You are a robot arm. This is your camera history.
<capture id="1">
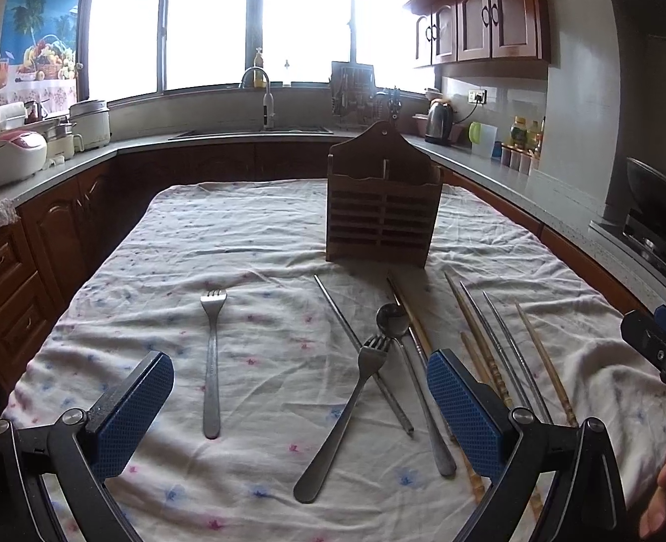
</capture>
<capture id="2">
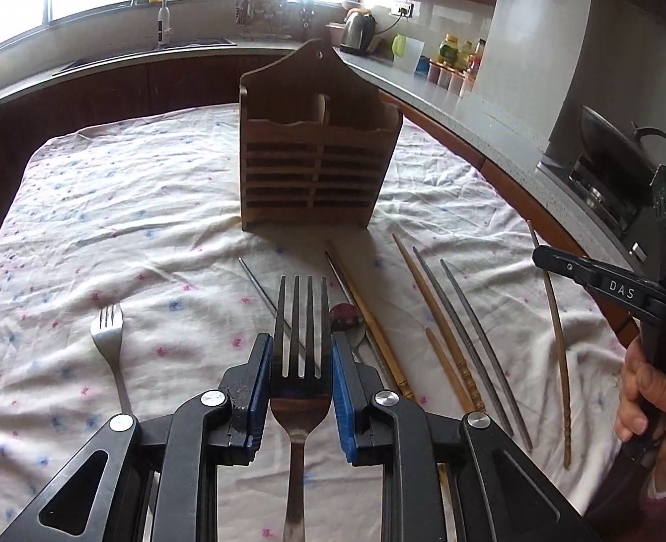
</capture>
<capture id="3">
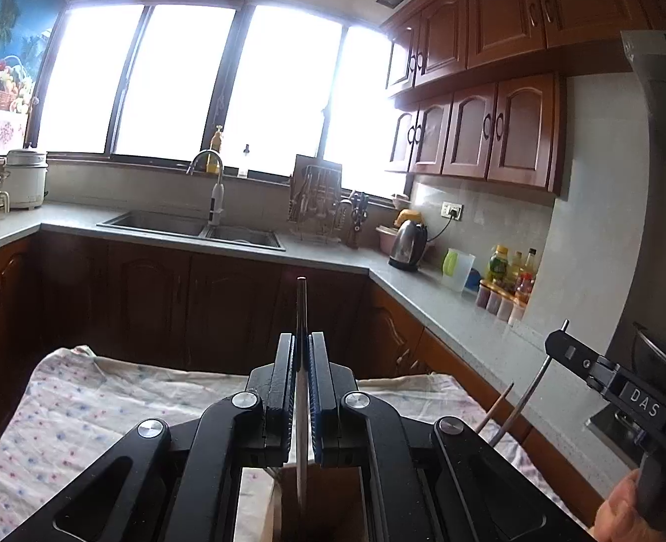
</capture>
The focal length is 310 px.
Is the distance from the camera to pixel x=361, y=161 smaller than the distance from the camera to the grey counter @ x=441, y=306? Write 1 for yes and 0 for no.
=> 0
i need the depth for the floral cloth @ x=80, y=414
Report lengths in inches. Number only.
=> 11
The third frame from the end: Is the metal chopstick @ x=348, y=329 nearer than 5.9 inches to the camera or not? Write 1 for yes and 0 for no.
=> 0
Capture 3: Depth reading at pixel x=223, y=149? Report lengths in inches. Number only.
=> 60
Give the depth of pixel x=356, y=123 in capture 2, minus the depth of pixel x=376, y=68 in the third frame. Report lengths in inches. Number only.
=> -56
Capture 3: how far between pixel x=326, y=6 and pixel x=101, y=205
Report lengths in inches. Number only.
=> 74
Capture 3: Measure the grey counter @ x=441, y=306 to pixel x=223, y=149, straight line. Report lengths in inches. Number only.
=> 54
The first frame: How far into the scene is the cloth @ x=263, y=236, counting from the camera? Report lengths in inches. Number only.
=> 18
